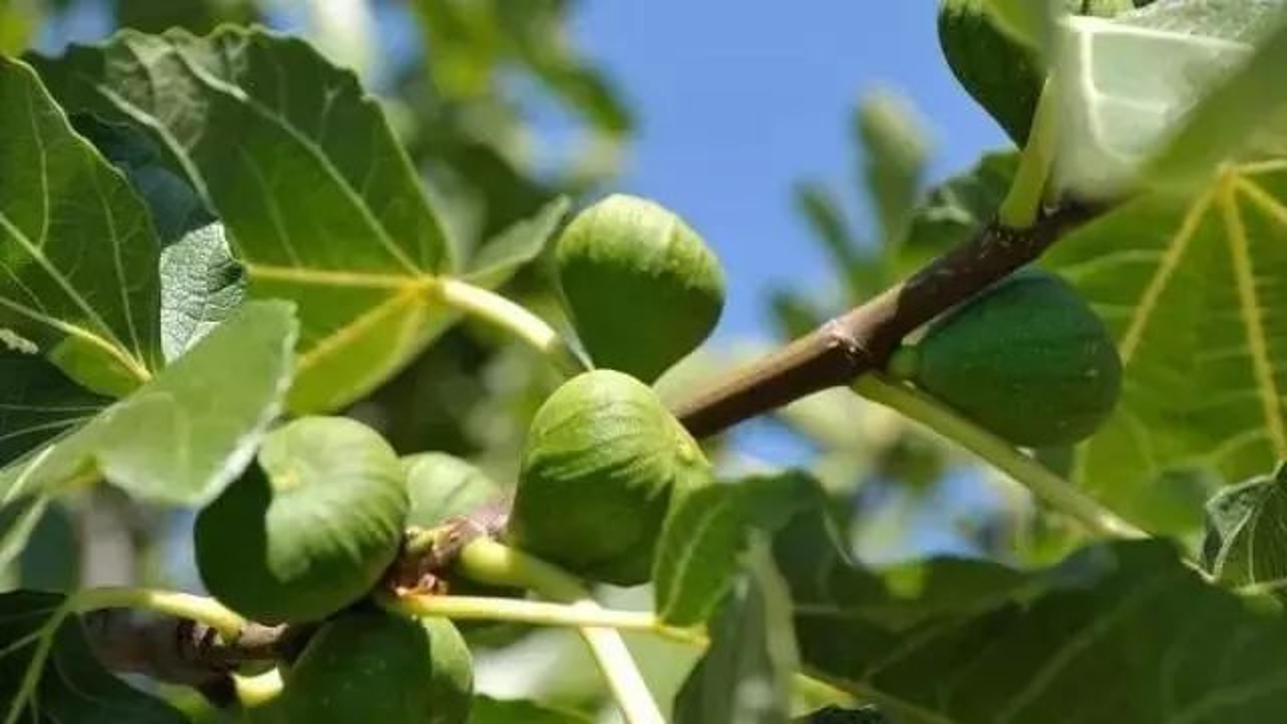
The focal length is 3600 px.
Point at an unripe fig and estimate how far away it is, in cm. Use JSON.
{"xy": [1022, 363], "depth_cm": 66.1}
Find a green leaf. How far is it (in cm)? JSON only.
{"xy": [288, 190], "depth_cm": 78.4}
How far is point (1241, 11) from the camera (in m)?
0.59
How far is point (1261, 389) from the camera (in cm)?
82.3
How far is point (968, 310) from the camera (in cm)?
66.5
